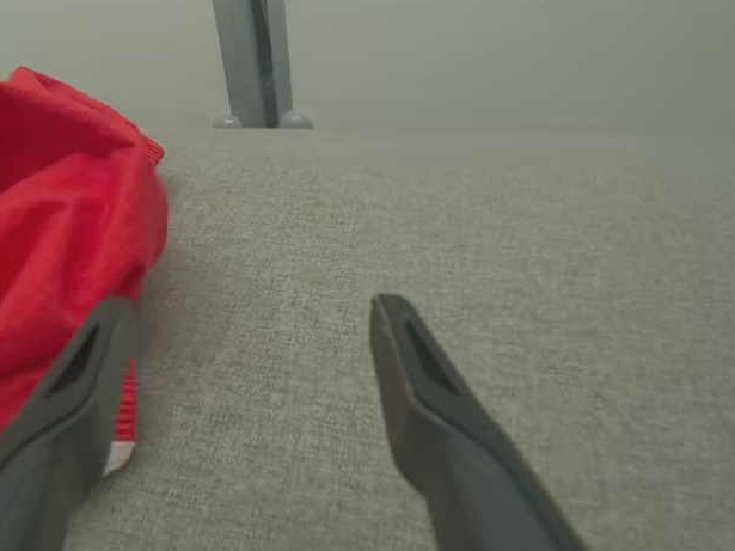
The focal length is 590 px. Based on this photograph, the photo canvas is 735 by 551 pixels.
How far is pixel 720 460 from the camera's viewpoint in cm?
17.0

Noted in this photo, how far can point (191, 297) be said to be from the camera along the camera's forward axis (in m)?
0.208

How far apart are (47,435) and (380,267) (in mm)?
164

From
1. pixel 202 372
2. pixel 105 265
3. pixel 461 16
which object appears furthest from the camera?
pixel 461 16

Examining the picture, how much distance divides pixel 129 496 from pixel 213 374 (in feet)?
0.147

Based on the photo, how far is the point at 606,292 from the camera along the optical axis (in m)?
0.219

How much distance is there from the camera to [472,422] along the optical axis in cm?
8.1

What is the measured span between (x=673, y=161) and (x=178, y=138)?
0.252 metres

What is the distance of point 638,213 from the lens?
264 millimetres

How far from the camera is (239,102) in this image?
2.035ft

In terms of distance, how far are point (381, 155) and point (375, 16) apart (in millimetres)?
297

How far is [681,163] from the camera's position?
0.306 meters

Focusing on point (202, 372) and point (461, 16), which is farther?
point (461, 16)

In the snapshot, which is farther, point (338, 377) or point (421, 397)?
point (338, 377)

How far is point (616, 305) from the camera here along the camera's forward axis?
21.4cm

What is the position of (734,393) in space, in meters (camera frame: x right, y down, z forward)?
(0.101, 0.033, 0.187)

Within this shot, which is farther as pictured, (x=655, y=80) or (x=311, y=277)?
(x=655, y=80)

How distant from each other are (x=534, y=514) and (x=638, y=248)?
0.194m

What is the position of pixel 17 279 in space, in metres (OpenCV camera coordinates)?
(-0.087, 0.001, 0.134)

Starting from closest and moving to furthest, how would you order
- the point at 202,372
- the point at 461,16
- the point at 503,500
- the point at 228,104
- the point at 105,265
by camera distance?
the point at 503,500 → the point at 105,265 → the point at 202,372 → the point at 461,16 → the point at 228,104

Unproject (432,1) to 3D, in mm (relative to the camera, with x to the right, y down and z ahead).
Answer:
(55, -242, 535)

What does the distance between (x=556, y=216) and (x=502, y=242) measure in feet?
0.104

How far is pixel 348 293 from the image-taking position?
212mm
